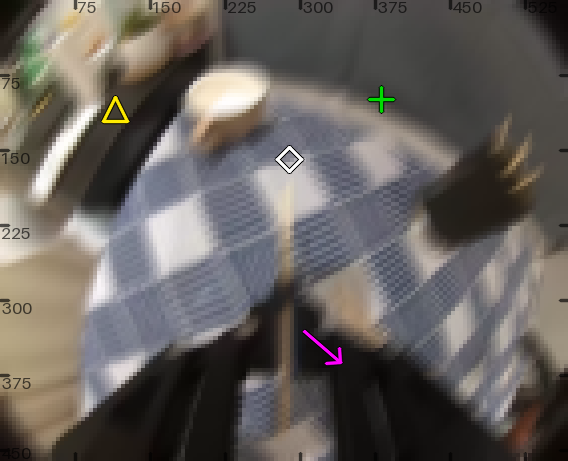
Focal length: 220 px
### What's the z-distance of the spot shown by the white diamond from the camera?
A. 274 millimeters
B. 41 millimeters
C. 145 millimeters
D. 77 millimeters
A. 274 millimeters

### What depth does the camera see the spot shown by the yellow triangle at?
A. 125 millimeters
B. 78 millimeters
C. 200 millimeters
C. 200 millimeters

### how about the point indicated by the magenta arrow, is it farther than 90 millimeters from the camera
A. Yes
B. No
B. No

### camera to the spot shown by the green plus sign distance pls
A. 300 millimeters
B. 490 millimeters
A. 300 millimeters

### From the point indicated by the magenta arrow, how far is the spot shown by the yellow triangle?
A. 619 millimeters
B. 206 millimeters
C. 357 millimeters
C. 357 millimeters

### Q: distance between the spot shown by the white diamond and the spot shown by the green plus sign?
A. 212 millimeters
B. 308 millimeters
A. 212 millimeters

